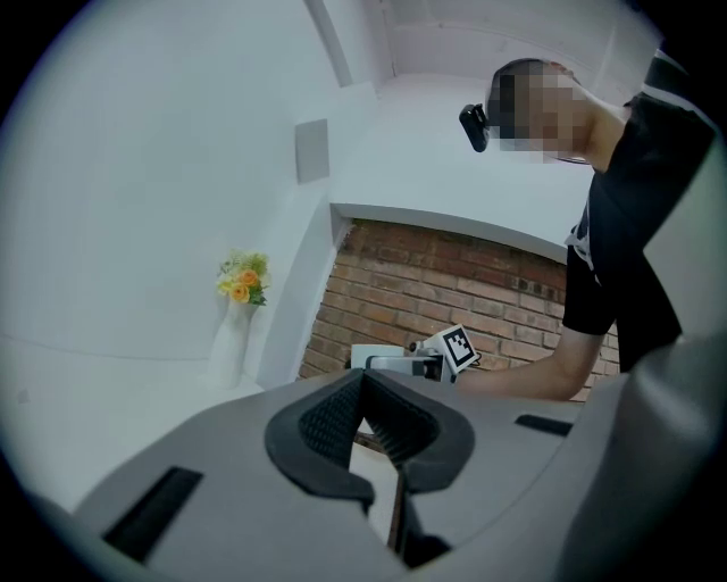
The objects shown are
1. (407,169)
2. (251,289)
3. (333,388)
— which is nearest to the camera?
(333,388)

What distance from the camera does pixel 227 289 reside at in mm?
297

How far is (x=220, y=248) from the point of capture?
0.390m

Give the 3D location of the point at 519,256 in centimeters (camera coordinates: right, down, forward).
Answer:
(58.2, -12.7, 49.9)

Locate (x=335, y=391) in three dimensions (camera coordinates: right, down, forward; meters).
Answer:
(-0.013, 0.050, 0.077)

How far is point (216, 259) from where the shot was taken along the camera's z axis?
0.385 meters

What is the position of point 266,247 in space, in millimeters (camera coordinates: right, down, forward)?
(-327, -147, 530)

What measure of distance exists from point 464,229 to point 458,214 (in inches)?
2.74

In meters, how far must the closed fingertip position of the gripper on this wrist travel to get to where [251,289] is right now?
0.340

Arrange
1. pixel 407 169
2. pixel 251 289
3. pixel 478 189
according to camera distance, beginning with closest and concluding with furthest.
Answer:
pixel 251 289, pixel 478 189, pixel 407 169

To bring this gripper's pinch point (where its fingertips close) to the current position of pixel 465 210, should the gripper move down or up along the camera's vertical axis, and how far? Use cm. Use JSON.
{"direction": "up", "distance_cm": 29.4}

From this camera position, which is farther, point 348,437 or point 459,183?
point 459,183

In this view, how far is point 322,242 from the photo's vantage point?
0.600 meters

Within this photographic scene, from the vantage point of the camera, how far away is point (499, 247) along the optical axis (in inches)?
20.77

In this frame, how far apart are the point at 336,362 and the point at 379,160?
76.5cm

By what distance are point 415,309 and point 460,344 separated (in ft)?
1.034

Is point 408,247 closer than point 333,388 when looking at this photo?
No

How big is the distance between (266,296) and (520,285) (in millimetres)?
848

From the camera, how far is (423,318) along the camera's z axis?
1.775ft

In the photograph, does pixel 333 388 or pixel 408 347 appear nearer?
pixel 333 388

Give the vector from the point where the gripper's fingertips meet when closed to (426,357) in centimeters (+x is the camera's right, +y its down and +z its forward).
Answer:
(8.2, 4.1, 11.4)

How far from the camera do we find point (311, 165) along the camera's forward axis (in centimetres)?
52.4

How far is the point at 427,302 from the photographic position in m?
0.551

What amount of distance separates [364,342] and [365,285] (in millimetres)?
201

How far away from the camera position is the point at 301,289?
21.85 inches

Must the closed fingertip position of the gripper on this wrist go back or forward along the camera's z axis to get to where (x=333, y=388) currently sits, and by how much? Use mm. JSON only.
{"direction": "back", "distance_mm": 29}

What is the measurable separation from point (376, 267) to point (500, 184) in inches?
20.98
